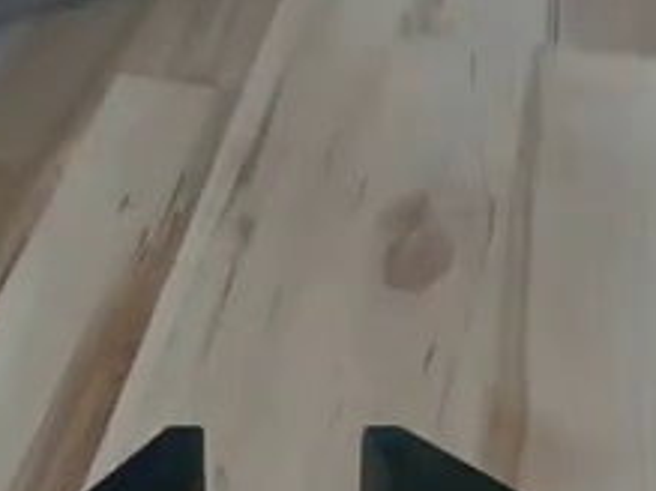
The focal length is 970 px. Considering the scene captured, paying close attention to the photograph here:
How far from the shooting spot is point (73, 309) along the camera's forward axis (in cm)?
26.0

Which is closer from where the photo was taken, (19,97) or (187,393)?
(187,393)

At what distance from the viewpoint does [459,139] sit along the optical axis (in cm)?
31.0

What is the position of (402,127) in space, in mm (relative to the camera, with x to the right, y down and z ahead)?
(22, -37, 314)

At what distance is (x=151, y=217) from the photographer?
28.5 centimetres

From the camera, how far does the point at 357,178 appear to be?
0.298 metres

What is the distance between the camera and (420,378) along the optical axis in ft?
0.815

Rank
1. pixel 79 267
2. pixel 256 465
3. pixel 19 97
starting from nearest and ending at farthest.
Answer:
pixel 256 465
pixel 79 267
pixel 19 97

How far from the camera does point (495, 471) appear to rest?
232mm

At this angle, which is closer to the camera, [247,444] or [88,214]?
[247,444]

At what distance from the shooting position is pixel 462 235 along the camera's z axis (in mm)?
283

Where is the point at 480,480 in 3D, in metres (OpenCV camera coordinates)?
(0.014, 0.022, 0.091)

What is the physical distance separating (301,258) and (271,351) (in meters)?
0.034

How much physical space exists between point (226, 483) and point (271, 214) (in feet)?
0.294

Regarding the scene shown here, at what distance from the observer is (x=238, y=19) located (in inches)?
13.86

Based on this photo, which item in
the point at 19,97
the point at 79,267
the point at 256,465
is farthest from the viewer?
the point at 19,97

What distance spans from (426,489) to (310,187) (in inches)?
8.29

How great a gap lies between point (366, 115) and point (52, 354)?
12.9 cm

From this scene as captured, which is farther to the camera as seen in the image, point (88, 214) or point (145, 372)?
point (88, 214)

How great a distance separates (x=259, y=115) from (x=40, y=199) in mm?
76

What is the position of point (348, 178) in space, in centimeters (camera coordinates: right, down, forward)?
(0.5, -2.0, 29.8)

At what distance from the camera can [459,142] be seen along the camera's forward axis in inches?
12.15

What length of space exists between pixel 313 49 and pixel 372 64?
22 mm
